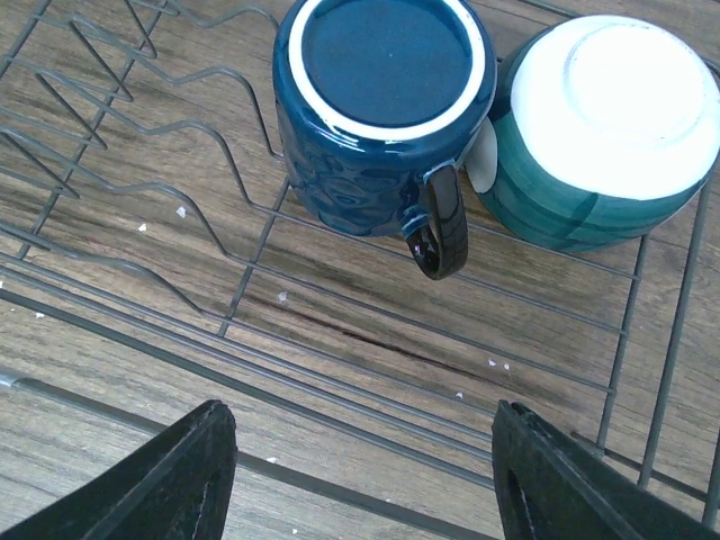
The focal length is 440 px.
checking depth order, the mug at 383,100 or pixel 402,520 nearer the camera? Reply in plain English.
=> The mug at 383,100 is closer.
How far away from the viewer does pixel 159,267 sit? Reply in plain English.
=> Its depth is about 0.242 m.
Please determine how far apart the mug at 383,100 and the upturned blue-and-white cup at 595,123 are. Reply in plain English.
=> roughly 0.089 m
